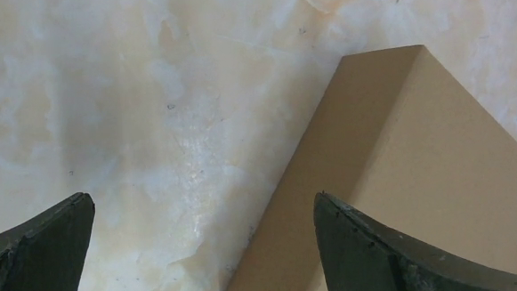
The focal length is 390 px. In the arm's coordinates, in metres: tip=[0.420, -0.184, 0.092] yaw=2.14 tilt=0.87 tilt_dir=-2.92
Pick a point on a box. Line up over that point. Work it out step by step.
Box: at (407, 149)
Where the gripper would land: (152, 180)
Offset right in the picture ~ 0.127 m
Offset up in the picture ~ 0.018 m
Picture right, in the arm's axes = (cos(yaw), sin(yaw)) = (cos(2.14), sin(2.14)) = (-0.539, 0.842)
Picture up, in the arm's axes = (-sin(yaw), cos(yaw)) = (-0.842, -0.539)
Move = offset right * picture right + offset up * picture up = 0.127 * (-0.539, 0.842) + 0.018 * (-0.842, -0.539) = (-0.084, 0.097) m
New position = tip + move = (0.420, -0.184) + (-0.084, 0.097) = (0.336, -0.087) m
Length of the move = sqrt((-0.084)**2 + 0.097**2) = 0.128 m
Lined up already (within 0.02 m)? 0.128 >= 0.02, so no
